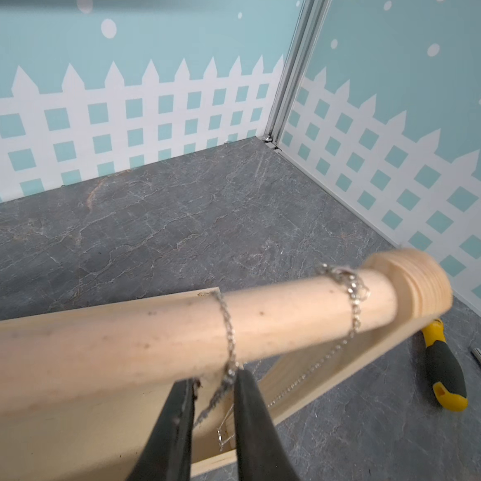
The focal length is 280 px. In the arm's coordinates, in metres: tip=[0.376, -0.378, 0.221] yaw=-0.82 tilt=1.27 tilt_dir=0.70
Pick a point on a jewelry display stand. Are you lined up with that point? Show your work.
Jewelry display stand: pixel (25, 402)
Going straight down, the gripper lands at: (209, 390)
Offset right in the image ~ -0.043 m
Offset up in the image ~ -0.015 m
Image right, in the arm's axes = (cos(yaw), sin(yaw)) = (cos(-0.82), sin(-0.82)) = (0.682, -0.731)
Image up, in the arm's axes = (-sin(yaw), cos(yaw)) = (0.731, 0.682)
Move = offset right * image right + offset up * image up = -0.043 * (0.682, -0.731) + (-0.015) * (0.731, 0.682) = (-0.040, 0.021) m
New position = tip + move = (0.376, -0.378) + (-0.040, 0.021) = (0.336, -0.357) m
Length of the move = sqrt((-0.040)**2 + 0.021**2) = 0.045 m
Lined up (within 0.02 m)? 0.045 >= 0.02, so no
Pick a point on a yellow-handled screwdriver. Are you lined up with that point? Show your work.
Yellow-handled screwdriver: pixel (443, 368)
Going straight down, the gripper lands at: (209, 390)
Offset right in the image ~ 0.302 m
Offset up in the image ~ 0.093 m
Image right, in the arm's axes = (cos(yaw), sin(yaw)) = (cos(-0.82), sin(-0.82)) = (0.682, -0.731)
Image up, in the arm's axes = (-sin(yaw), cos(yaw)) = (0.731, 0.682)
Move = offset right * image right + offset up * image up = 0.302 * (0.682, -0.731) + 0.093 * (0.731, 0.682) = (0.274, -0.157) m
New position = tip + move = (0.376, -0.378) + (0.274, -0.157) = (0.650, -0.535) m
Length of the move = sqrt(0.274**2 + (-0.157)**2) = 0.316 m
Lined up (within 0.02 m)? 0.316 >= 0.02, so no
